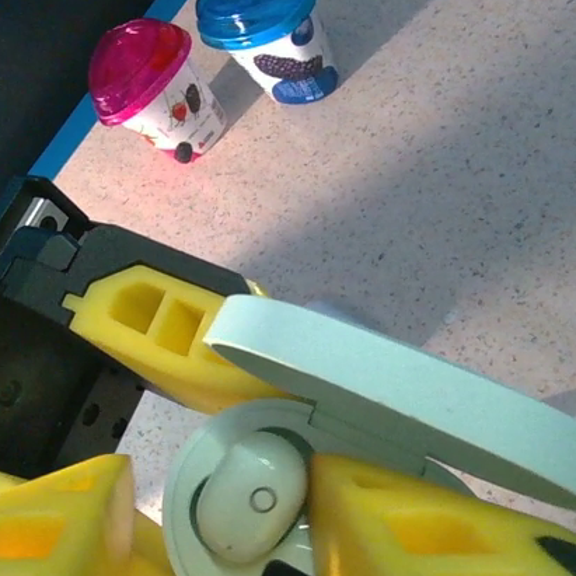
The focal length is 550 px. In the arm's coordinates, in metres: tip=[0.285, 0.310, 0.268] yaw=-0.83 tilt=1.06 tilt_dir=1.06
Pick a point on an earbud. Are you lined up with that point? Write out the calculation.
Earbud: pixel (247, 498)
Where the gripper would land, going straight down: (221, 482)
Offset right in the picture ≈ 0.004 m
Offset up in the picture ≈ -0.003 m
Picture right, in the arm's axes = (cos(yaw), sin(yaw)) = (cos(-0.83), sin(-0.83)) = (0.675, -0.738)
Picture up, in the arm's axes = (-sin(yaw), cos(yaw)) = (0.738, 0.675)
Move = offset right * picture right + offset up * picture up = 0.004 * (0.675, -0.738) + (-0.003) * (0.738, 0.675) = (0.000, -0.005) m
Target = tip + move = (0.285, 0.310) + (0.000, -0.005) = (0.285, 0.305) m
Length of the move = sqrt(0.000^2 + (-0.005)^2) = 0.005 m
Lined up (within 0.02 m)? 0.005 < 0.02, so yes
